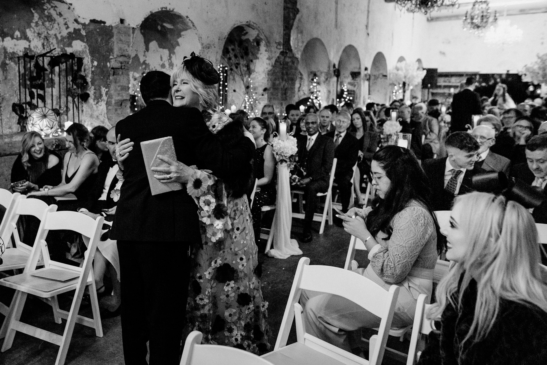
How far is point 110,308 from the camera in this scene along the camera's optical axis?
3.41 meters

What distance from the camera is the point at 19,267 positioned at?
10.3 ft

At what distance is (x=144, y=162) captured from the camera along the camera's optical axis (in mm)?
2041

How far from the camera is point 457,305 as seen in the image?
1.54 metres

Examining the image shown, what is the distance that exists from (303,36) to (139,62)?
444 cm

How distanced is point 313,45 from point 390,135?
20.8 feet

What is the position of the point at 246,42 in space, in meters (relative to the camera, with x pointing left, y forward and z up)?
(0.57, 10.03, 2.94)

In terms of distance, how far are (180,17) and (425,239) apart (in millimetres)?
6594

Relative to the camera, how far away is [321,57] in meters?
13.0

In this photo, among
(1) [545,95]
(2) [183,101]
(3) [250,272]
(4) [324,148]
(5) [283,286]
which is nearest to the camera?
(2) [183,101]

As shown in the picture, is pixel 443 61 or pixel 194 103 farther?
pixel 443 61

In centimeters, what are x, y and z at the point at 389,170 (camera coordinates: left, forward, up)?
(-58, 239, 6)

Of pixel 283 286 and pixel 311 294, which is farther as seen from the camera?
pixel 283 286

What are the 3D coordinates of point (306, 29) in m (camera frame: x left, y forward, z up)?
(-0.77, 11.29, 3.61)

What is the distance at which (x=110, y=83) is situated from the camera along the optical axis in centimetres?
667

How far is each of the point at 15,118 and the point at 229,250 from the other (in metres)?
4.95

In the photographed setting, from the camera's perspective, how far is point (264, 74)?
10.2 meters

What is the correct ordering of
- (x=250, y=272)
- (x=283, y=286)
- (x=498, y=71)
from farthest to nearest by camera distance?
(x=498, y=71), (x=283, y=286), (x=250, y=272)

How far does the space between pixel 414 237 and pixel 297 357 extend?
0.78m

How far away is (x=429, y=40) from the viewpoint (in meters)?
19.7

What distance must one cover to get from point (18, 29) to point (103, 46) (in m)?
1.02

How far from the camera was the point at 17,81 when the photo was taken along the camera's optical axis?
617cm

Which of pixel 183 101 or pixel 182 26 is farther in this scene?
pixel 182 26
